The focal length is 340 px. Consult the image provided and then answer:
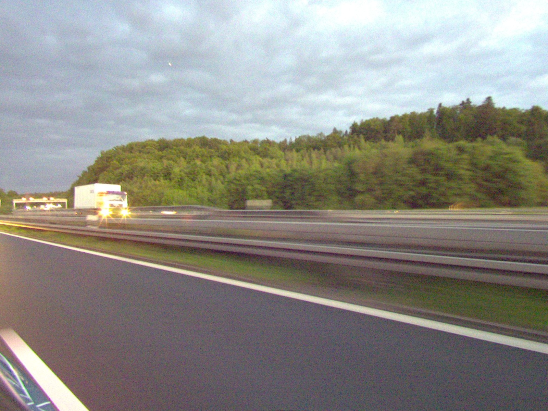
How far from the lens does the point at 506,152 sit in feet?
230

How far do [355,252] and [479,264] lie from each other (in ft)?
6.33

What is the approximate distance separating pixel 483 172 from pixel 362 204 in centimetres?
2940

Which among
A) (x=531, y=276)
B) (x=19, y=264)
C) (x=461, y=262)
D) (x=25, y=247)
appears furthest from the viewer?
(x=25, y=247)

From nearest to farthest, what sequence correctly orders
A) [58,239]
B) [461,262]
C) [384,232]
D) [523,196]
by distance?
[461,262] < [384,232] < [58,239] < [523,196]

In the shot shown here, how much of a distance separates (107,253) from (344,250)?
9618 mm

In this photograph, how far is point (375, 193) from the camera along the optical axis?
73.1 meters

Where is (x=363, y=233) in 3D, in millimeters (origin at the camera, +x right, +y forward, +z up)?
(1616, 6098, -483)

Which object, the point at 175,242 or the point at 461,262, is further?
the point at 175,242

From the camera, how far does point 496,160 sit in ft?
231

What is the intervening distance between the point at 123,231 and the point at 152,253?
383 centimetres

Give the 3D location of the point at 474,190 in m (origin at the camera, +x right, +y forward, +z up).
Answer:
(42.52, 70.93, 2.99)

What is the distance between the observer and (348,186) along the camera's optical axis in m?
78.2

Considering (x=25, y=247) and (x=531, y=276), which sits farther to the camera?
(x=25, y=247)

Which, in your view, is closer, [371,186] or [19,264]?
[19,264]

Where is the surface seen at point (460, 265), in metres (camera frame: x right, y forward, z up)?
(2.74, 4.91, -0.85)

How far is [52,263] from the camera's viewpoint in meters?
10.1

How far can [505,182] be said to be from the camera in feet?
222

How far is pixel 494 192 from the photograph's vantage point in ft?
233

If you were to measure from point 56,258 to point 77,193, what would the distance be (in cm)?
3490

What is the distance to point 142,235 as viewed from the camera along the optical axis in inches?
455

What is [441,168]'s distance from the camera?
69752 millimetres

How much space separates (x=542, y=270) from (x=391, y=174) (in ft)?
234
